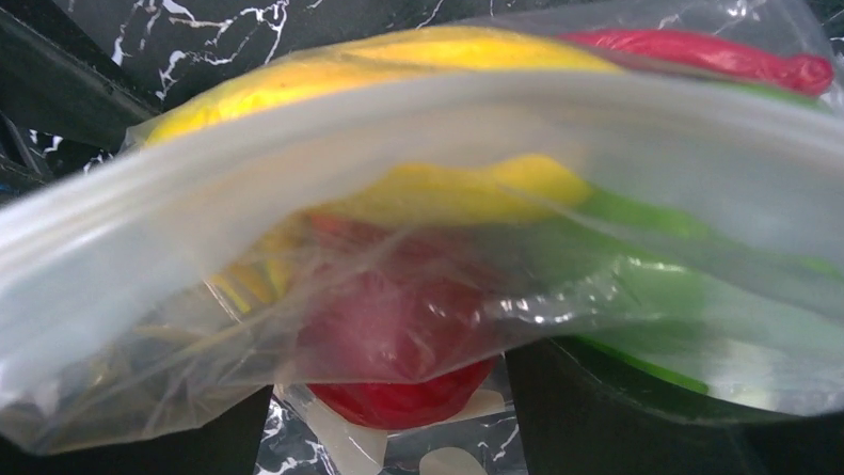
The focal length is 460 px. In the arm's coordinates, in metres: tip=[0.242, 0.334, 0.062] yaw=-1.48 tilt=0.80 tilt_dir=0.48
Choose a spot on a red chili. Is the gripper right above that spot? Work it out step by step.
Red chili: at (800, 73)
Where the gripper would land: (432, 283)
Error right in the image: about 0.116 m
Error up in the image: about 0.075 m
Image right, in the arm's axes = (cos(yaw), sin(yaw)) = (cos(-1.48), sin(-1.48)) = (0.091, -0.996)
Image up, in the arm's axes = (-sin(yaw), cos(yaw)) = (0.996, 0.091)
Move = error right * image right + error up * image up = 0.116 * (0.091, -0.996) + 0.075 * (0.996, 0.091) = (0.085, -0.109) m
New position = tip + move = (0.242, 0.334) + (0.085, -0.109) = (0.327, 0.225) m
Length of the move = sqrt(0.085^2 + (-0.109)^2) = 0.138 m
Lined up (within 0.02 m)? 0.138 >= 0.02, so no
